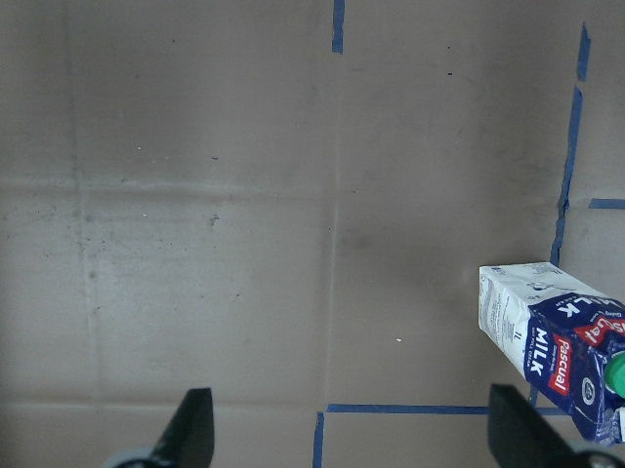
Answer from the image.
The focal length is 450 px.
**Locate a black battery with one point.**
Not in the image.

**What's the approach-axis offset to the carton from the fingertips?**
0.171 m.

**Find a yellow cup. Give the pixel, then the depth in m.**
Not found.

